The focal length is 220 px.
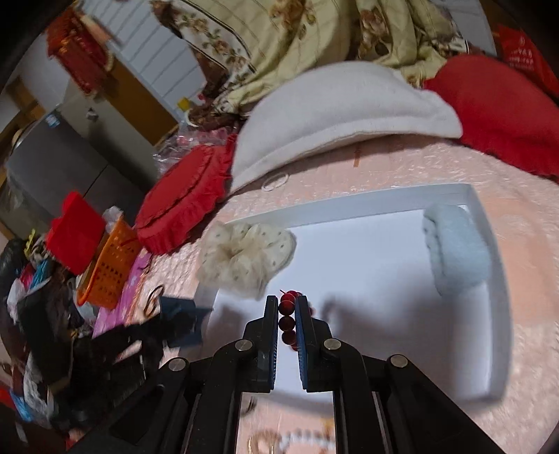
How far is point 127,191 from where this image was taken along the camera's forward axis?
1.181 meters

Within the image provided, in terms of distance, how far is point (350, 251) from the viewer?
0.731 feet

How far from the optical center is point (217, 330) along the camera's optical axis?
0.258 metres

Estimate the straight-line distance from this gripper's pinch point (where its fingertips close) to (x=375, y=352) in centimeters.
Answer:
10.1

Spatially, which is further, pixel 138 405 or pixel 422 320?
pixel 422 320

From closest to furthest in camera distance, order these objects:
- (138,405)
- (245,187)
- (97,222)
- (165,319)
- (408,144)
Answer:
1. (138,405)
2. (165,319)
3. (408,144)
4. (245,187)
5. (97,222)

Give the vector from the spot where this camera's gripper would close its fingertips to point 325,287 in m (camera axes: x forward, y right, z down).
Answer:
(0.088, 0.045, 0.004)

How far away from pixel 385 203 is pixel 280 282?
0.150m

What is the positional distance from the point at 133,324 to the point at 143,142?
1.544 meters

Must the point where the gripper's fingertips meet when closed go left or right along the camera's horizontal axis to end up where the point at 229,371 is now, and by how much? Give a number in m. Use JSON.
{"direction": "left", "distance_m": 0.019}

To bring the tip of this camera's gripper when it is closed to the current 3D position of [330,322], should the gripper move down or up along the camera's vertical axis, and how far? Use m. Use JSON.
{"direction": "down", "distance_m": 0.035}

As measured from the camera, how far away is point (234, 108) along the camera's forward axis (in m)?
0.654

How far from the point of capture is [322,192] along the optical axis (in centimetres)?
29.3

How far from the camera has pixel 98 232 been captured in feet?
1.539

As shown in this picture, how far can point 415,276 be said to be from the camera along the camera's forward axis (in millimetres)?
172

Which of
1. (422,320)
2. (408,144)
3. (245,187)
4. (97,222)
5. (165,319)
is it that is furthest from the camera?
(97,222)

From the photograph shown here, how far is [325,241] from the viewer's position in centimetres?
24.8

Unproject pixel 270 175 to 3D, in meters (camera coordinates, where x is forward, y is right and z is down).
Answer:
(0.385, -0.020, -0.136)

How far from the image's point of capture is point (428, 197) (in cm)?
18.6

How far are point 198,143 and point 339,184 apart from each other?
0.743 m

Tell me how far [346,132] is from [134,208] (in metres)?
1.481

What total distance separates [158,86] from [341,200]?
1.299 metres

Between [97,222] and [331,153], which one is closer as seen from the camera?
[331,153]

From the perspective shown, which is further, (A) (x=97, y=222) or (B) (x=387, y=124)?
(A) (x=97, y=222)

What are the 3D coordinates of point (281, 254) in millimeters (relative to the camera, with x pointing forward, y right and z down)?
(253, 0, 8)

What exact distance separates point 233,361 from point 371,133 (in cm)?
29.1

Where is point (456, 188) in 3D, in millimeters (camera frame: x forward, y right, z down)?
(163, 182, -62)
